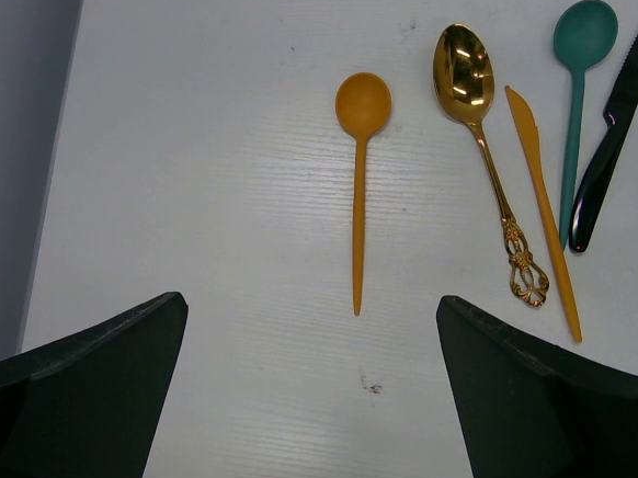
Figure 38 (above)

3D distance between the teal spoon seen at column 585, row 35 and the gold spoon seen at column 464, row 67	4 inches.
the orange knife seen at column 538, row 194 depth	12 inches.
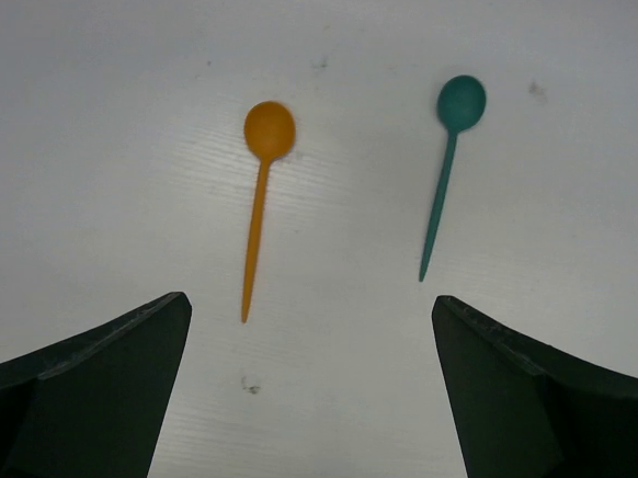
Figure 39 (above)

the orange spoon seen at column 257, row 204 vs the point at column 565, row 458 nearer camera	The point at column 565, row 458.
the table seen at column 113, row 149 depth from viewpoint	14 inches.
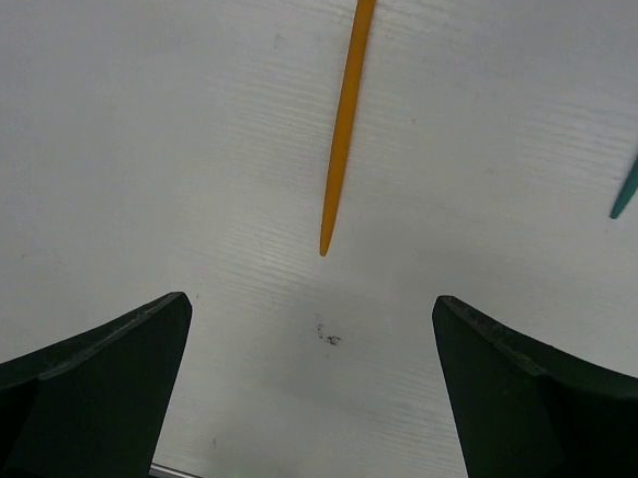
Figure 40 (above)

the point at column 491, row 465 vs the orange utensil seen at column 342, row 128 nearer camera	The point at column 491, row 465.
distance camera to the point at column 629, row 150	8 inches.
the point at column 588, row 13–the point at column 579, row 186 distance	3 inches.
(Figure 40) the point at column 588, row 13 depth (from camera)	7 inches.
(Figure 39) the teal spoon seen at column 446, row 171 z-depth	14 inches.
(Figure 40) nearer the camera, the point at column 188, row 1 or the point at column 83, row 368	The point at column 83, row 368.
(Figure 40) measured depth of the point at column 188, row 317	6 inches.
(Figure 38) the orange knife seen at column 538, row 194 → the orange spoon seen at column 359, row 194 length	5 inches.
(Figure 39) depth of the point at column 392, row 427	13 inches.
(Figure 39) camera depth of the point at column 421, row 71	15 inches.
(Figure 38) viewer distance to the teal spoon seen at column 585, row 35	12 inches.
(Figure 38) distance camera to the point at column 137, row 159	14 inches.
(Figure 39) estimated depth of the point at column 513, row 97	15 inches.
